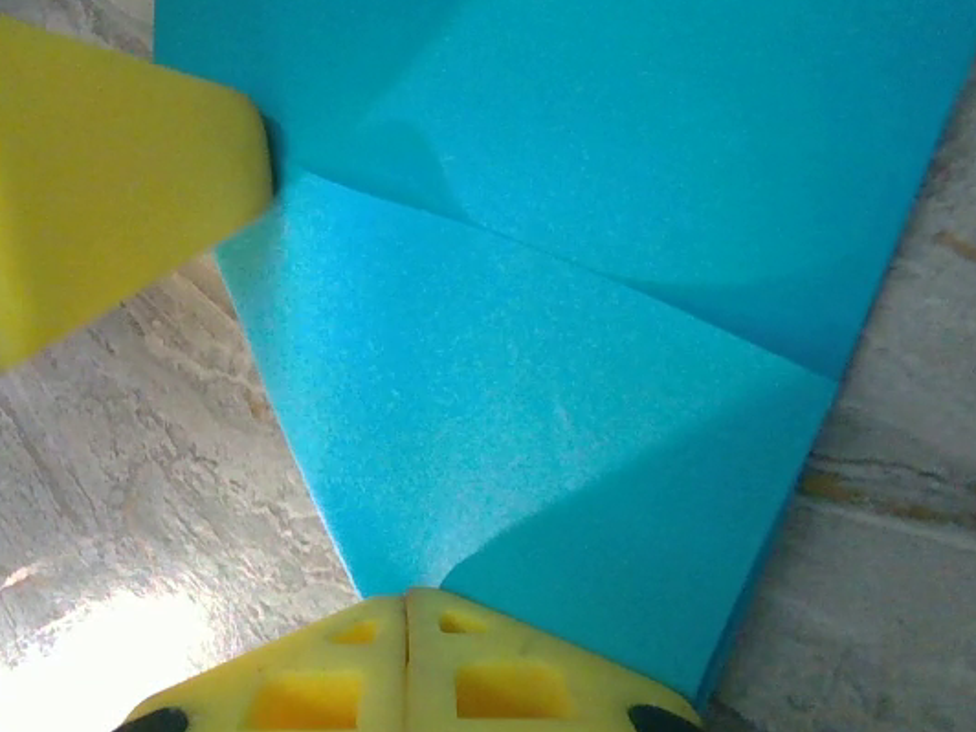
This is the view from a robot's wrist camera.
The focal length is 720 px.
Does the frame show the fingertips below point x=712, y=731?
no
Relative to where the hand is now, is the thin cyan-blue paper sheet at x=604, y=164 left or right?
right
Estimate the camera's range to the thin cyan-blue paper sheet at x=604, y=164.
6.6cm
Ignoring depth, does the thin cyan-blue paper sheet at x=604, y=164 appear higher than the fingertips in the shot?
yes
